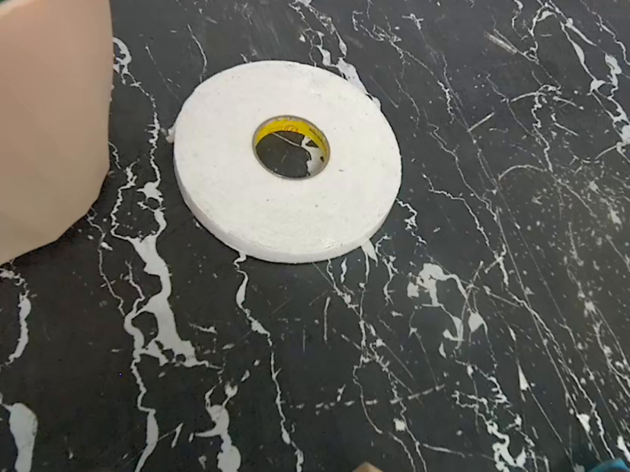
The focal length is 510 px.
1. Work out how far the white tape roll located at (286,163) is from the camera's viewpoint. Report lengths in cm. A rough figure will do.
Around 28cm.
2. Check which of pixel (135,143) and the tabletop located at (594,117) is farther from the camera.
The tabletop located at (594,117) is the farther one.
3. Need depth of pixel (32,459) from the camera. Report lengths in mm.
The depth is 199mm.
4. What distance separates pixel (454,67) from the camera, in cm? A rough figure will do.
Roughly 34cm.
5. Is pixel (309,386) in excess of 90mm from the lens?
Yes.
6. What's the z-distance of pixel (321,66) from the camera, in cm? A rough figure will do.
It's roughly 32cm from the lens.
